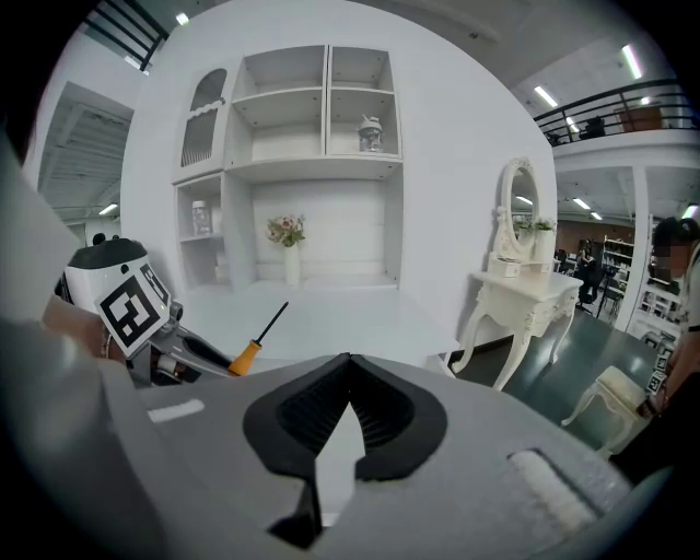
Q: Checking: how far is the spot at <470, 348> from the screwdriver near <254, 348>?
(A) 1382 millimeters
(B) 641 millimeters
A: A
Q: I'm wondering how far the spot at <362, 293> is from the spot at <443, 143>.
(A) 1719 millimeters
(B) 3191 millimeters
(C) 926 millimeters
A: C
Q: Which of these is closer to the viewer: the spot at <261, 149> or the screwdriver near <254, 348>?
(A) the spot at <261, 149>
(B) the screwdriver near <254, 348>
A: B
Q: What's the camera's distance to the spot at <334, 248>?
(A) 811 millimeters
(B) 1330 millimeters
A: A
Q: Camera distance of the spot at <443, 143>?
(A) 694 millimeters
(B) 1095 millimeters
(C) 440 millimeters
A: A
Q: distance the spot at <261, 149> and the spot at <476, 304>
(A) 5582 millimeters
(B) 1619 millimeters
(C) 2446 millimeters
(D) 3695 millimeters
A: B
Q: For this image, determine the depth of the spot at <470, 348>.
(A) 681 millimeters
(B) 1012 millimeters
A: B
